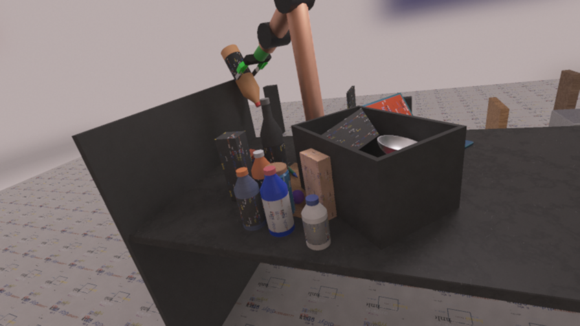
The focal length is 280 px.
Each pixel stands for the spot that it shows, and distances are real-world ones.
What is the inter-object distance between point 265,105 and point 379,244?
1.751 ft

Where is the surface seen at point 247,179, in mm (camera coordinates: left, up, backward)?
(111, -43, -741)

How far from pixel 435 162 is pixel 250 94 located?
0.926m

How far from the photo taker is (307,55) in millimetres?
962

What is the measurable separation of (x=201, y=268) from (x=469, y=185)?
1021 mm

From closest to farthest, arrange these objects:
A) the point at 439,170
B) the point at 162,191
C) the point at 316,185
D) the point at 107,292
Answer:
the point at 439,170 < the point at 316,185 < the point at 162,191 < the point at 107,292

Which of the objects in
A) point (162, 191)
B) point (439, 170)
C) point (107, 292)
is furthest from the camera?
point (107, 292)

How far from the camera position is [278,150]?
94.3 cm

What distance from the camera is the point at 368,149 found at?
3.175 ft

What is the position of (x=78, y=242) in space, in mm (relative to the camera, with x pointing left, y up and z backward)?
(1610, -607, -2147)

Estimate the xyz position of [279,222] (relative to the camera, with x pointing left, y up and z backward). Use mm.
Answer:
(27, -152, -718)

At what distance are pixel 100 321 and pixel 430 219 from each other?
1.645m

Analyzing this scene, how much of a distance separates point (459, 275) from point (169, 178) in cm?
90.3

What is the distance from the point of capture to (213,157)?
4.066ft

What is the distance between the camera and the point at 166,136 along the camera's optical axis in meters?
0.995

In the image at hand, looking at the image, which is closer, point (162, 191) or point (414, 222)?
point (414, 222)

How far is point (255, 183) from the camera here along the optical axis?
756 millimetres

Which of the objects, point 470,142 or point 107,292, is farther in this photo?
point 107,292

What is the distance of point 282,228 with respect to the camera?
28.58 inches

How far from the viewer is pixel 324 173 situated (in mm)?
711

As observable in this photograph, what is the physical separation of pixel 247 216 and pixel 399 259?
38.8cm

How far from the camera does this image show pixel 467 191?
78.4 centimetres

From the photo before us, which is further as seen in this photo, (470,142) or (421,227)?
(470,142)
